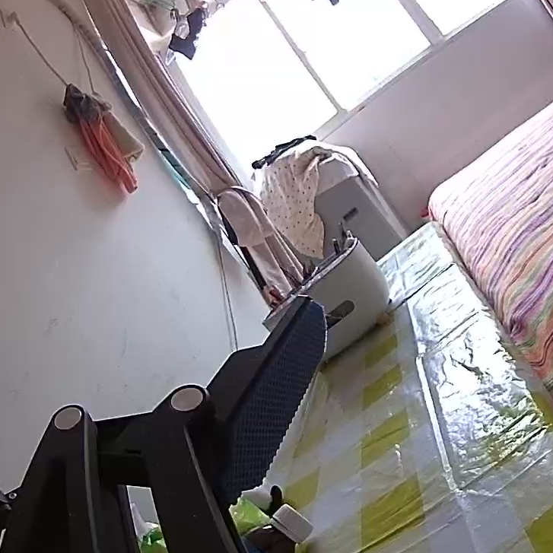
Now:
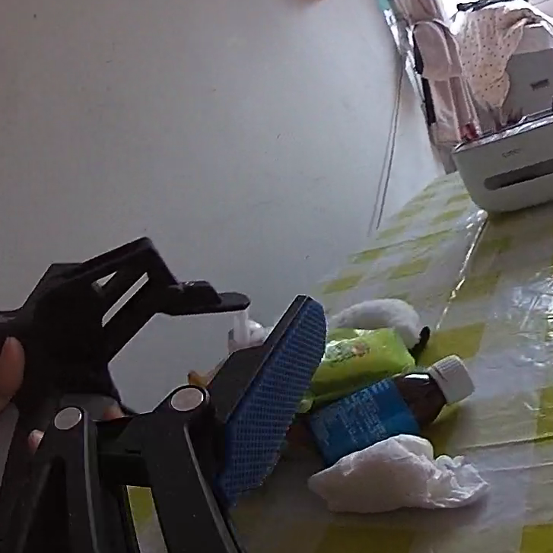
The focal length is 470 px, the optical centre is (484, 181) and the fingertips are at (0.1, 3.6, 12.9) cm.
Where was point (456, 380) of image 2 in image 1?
[293, 524]
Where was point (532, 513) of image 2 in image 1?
out of view
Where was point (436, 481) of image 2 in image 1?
out of view
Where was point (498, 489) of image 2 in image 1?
out of view
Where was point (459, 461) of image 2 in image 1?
out of view
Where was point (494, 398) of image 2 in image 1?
[329, 529]
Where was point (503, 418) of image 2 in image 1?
[338, 542]
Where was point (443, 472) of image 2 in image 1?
out of view
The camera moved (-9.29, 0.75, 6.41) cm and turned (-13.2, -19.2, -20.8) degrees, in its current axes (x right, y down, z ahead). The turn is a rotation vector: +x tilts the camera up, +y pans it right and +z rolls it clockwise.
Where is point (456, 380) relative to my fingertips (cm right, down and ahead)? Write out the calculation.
Same point in image 1: (293, 524)
Lens distortion: too large to triangulate
Depth ≈ 27.6 cm
Right of the camera ≈ -1.7 cm
Down from the camera ≈ 12.5 cm
From the fingertips = (right, down, depth) - fingertips = (-1.7, 12.5, 27.6) - (0.1, 3.6, 12.9) = (-1.8, 8.9, 14.7) cm
Is that point where the fingertips would close? no
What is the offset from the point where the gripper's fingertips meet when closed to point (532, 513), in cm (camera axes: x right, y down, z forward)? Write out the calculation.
Same point in image 1: out of view, so can't triangulate
Depth ≈ 18.1 cm
Right of the camera ≈ 2.3 cm
Down from the camera ≈ 15.8 cm
From the fingertips = (right, down, depth) - fingertips = (2.3, 15.8, 18.1) - (0.1, 3.6, 12.9) = (2.2, 12.2, 5.2) cm
Is that point where the fingertips would close? no
